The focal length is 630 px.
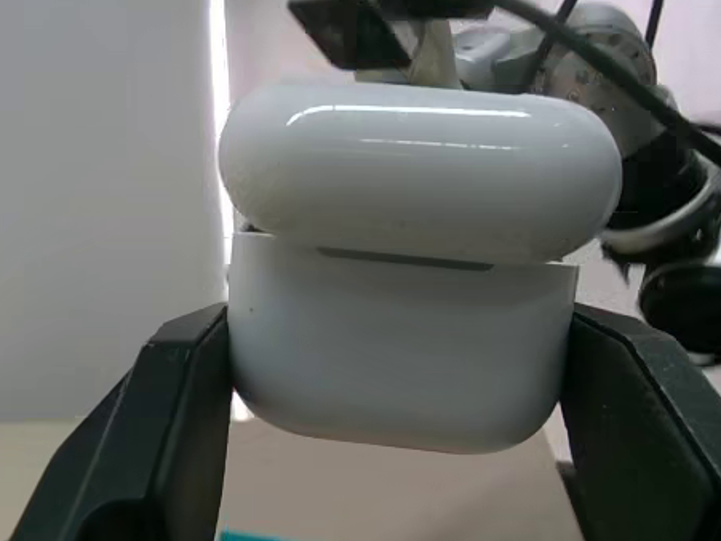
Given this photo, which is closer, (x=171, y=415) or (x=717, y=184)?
(x=171, y=415)

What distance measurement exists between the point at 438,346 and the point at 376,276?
0.01m

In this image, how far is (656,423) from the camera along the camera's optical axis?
0.223 ft

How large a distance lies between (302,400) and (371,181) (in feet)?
0.11

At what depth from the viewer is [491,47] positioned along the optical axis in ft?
0.92

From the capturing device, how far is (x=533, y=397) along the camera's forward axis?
8.7 cm

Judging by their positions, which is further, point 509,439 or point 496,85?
point 496,85

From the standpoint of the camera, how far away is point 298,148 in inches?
2.94

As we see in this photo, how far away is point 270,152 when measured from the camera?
7.5 centimetres

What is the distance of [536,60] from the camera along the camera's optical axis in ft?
0.90

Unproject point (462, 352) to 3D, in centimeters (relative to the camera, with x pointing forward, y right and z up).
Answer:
(8.7, 1.4, -1.1)

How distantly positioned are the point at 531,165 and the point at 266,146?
3.1cm

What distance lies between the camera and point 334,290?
0.09 metres

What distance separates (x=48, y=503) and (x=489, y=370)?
5.7 cm

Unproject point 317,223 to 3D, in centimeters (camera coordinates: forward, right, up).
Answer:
(7.9, -0.5, 0.6)

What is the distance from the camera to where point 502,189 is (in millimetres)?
75

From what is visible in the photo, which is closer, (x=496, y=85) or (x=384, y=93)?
(x=384, y=93)

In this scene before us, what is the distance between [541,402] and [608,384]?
1.1 centimetres

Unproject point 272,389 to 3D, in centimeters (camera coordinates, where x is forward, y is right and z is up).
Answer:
(9.0, -1.3, -1.7)

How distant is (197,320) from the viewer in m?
0.09

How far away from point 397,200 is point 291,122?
0.051ft
